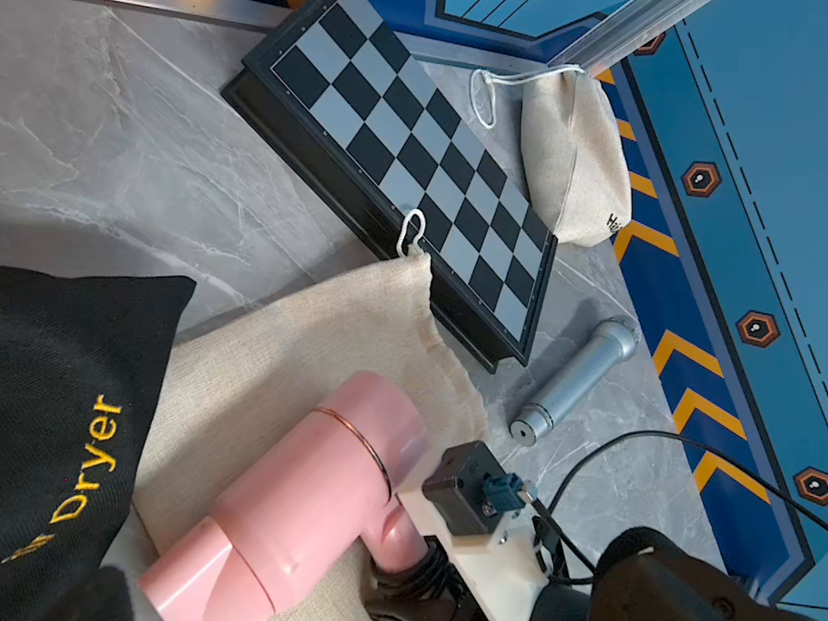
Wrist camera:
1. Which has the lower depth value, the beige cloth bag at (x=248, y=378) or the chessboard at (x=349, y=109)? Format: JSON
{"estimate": "beige cloth bag"}
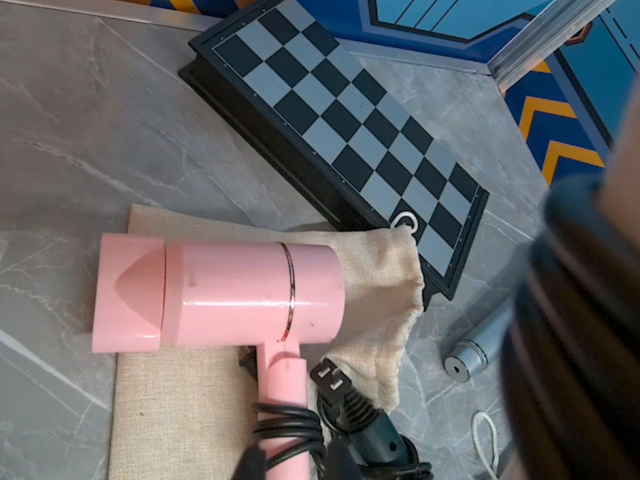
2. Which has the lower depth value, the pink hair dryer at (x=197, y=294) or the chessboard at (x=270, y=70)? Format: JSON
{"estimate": "pink hair dryer"}
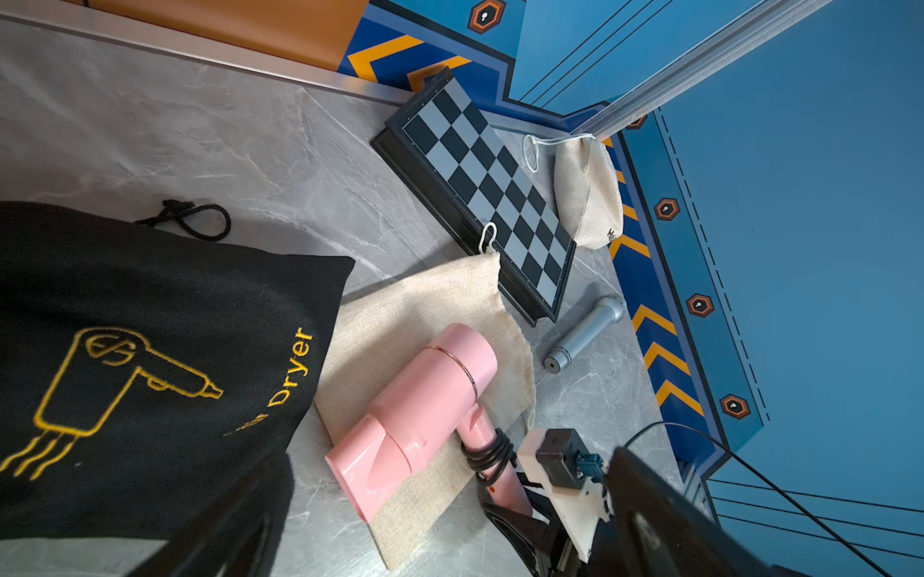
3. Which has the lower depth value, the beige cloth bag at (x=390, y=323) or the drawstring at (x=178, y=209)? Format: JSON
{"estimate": "drawstring"}
